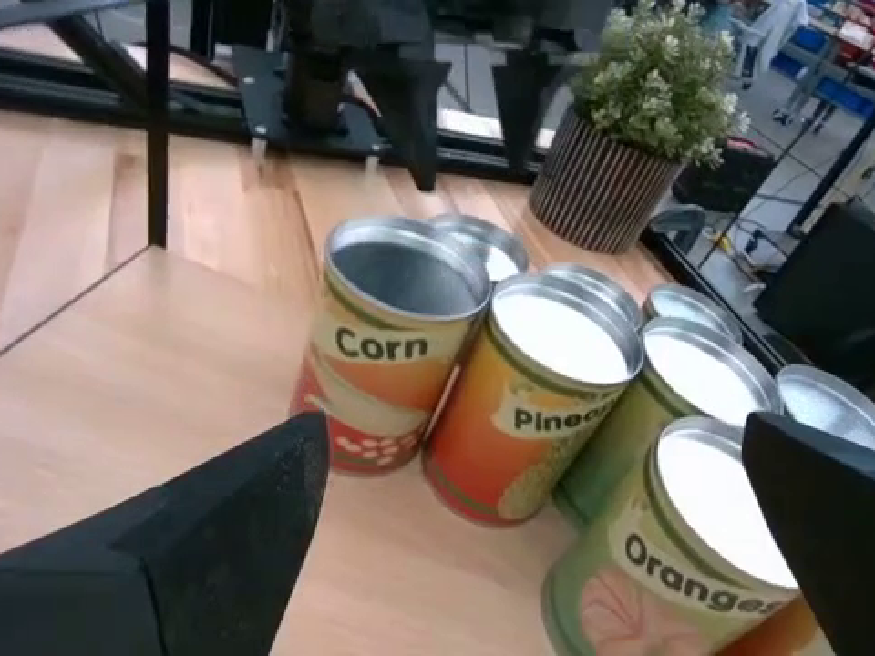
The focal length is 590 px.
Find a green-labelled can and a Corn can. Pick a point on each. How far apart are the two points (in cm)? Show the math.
Green-labelled can: pixel (702, 379), depth ≈ 25.2 cm
Corn can: pixel (407, 283), depth ≈ 23.0 cm
Gap across the image ≈ 12.9 cm
Depth gap = 25.2 - 23.0 = 2.2 cm
Straight-line distance = √(gap across the image² + depth gap²) = √(12.9² + 2.2²) = 13.1 cm
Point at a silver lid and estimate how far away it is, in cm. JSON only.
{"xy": [824, 401], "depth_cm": 28.0}
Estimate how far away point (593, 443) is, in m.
0.271
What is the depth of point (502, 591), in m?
0.254
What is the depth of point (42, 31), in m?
0.535
